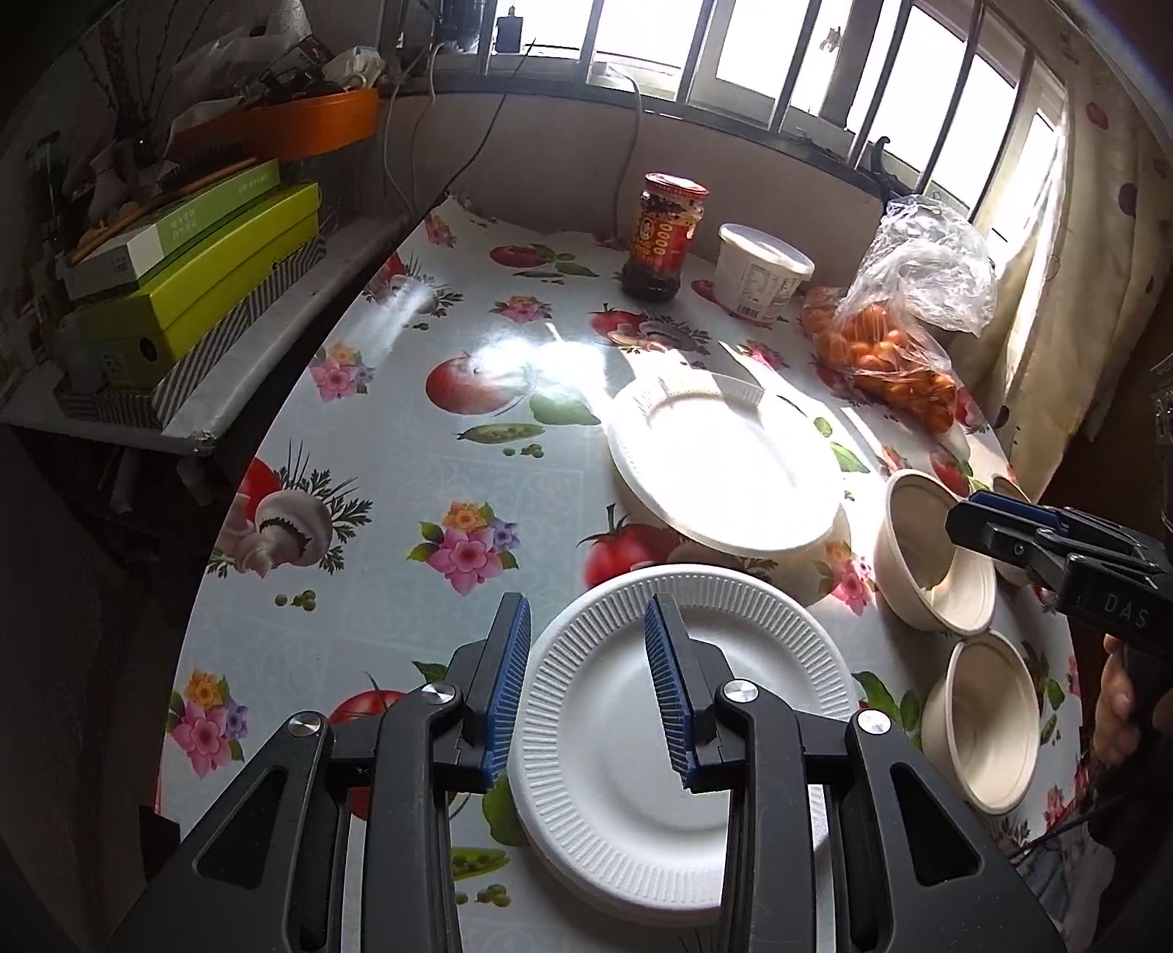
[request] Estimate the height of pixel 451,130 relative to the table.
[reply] about 134 mm
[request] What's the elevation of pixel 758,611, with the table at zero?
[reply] about 21 mm
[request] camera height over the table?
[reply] about 214 mm
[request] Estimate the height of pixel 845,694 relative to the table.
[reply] about 26 mm
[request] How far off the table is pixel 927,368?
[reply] about 63 mm
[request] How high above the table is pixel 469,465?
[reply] about 0 mm
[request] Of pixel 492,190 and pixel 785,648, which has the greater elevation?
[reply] pixel 492,190
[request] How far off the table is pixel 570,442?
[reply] about 0 mm
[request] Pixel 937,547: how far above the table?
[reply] about 19 mm
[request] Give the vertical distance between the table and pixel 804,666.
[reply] about 17 mm
